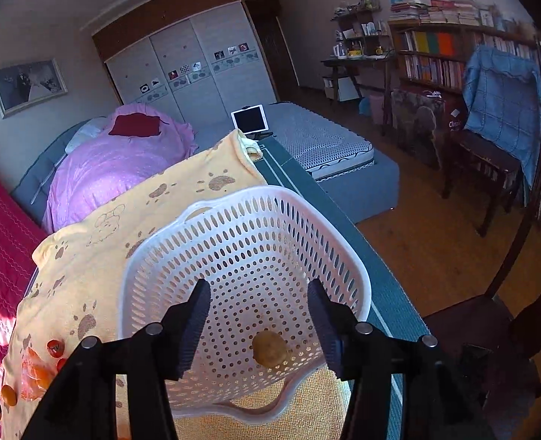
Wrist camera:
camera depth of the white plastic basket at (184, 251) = 21.1 cm
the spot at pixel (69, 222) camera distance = 92.9 cm
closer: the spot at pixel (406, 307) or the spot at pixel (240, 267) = The spot at pixel (406, 307)
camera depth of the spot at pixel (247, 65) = 303.7 cm
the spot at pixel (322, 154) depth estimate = 108.0 cm
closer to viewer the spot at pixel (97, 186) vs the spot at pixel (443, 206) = The spot at pixel (97, 186)
